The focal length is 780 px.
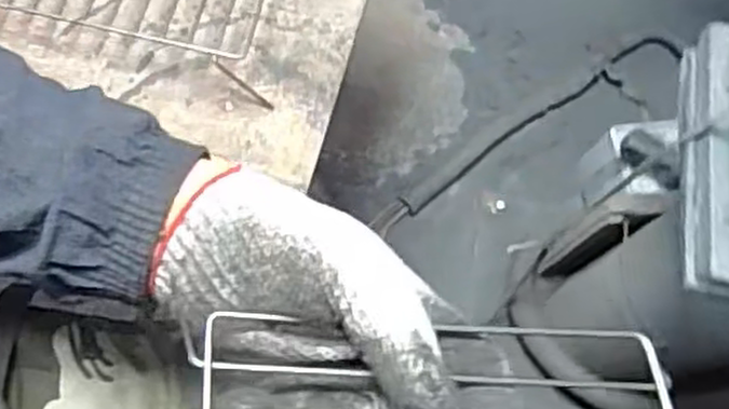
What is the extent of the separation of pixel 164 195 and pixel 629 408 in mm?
761

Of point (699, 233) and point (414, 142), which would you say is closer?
point (699, 233)

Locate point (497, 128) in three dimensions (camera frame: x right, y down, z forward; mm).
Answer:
(175, -109, 1146)

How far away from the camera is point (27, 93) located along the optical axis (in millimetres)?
370

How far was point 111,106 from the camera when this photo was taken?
37.0 centimetres

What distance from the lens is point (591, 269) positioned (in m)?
0.969

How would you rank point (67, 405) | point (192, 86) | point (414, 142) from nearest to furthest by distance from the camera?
1. point (67, 405)
2. point (192, 86)
3. point (414, 142)

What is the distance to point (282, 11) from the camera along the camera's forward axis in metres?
0.587

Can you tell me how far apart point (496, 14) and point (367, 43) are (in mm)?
203

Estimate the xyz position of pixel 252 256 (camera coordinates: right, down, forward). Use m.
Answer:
(-0.047, 0.021, 0.326)

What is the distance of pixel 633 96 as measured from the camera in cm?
119.1

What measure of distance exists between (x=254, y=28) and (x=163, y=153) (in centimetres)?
24.1

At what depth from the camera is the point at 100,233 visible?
352 mm

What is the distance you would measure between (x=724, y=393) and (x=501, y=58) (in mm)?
509

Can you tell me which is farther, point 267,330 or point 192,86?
point 192,86

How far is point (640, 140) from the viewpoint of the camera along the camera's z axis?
84.9 cm

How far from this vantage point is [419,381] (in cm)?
31.4

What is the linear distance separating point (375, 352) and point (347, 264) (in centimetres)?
3.5

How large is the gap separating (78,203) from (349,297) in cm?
13.2

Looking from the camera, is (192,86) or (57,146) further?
(192,86)

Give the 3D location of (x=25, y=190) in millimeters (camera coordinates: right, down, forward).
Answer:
(-164, -5, 360)

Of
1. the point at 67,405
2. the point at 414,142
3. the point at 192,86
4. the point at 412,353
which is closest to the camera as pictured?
the point at 412,353

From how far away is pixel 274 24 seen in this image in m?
0.582
